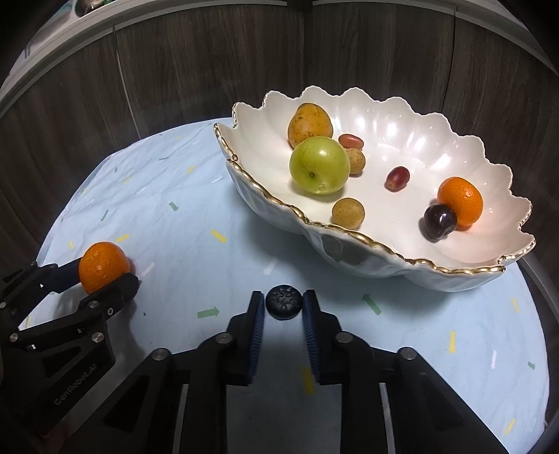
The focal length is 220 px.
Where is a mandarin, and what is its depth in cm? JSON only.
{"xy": [103, 262], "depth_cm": 10.9}
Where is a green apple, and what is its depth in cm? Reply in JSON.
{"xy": [319, 163], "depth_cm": 14.7}
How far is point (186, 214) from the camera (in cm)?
17.7
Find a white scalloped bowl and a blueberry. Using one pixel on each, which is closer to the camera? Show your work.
White scalloped bowl: pixel (385, 232), depth ≈ 14.9 cm
Blueberry: pixel (284, 300), depth ≈ 11.6 cm
Depths: 11.6 < 14.9
Answer: blueberry
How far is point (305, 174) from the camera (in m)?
0.155
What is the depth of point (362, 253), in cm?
6.9
